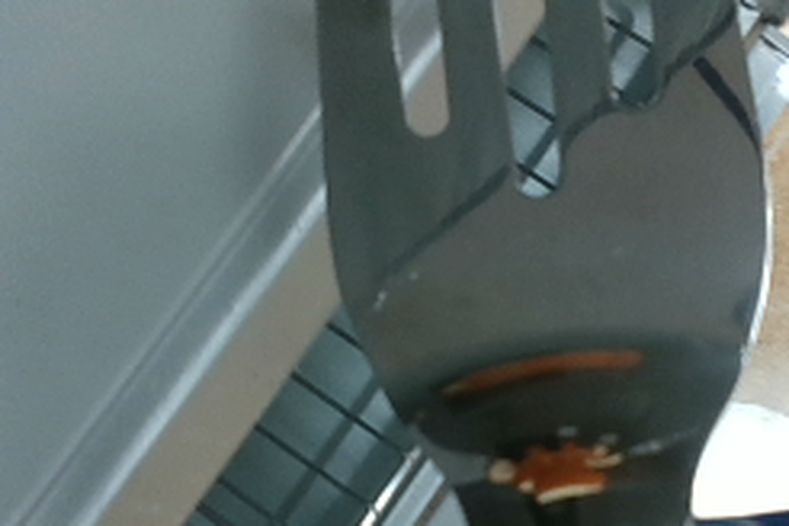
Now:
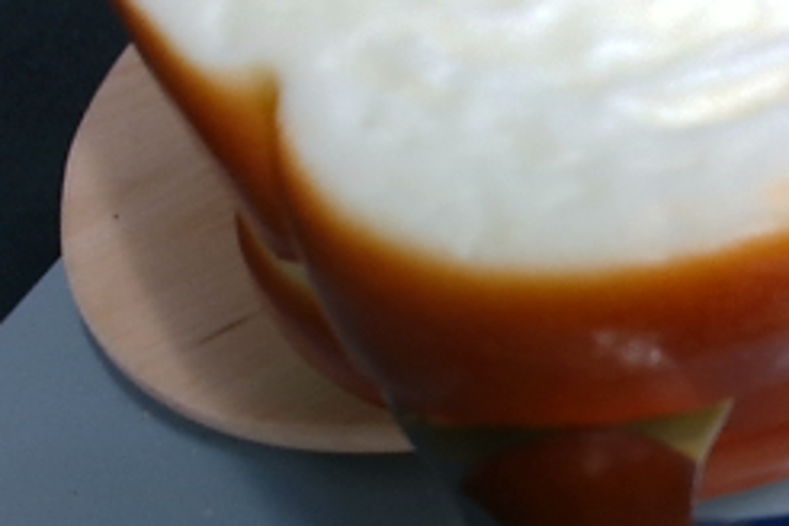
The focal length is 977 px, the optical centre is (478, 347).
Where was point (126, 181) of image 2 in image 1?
out of view
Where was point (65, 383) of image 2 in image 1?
out of view
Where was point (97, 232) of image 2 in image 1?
out of view
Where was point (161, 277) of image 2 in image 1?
out of view
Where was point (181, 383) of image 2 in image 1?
out of view
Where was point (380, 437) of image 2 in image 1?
out of view
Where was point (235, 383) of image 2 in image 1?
out of view
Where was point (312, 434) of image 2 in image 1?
out of view
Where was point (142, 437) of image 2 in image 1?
out of view
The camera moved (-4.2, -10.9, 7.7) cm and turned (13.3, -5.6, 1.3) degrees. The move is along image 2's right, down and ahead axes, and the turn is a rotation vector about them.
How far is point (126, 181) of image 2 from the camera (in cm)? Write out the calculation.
In image 1: out of view, so can't triangulate
Estimated depth ≈ 16.7 cm
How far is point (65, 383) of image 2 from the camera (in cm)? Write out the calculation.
In image 1: out of view, so can't triangulate
Estimated depth ≈ 17.0 cm
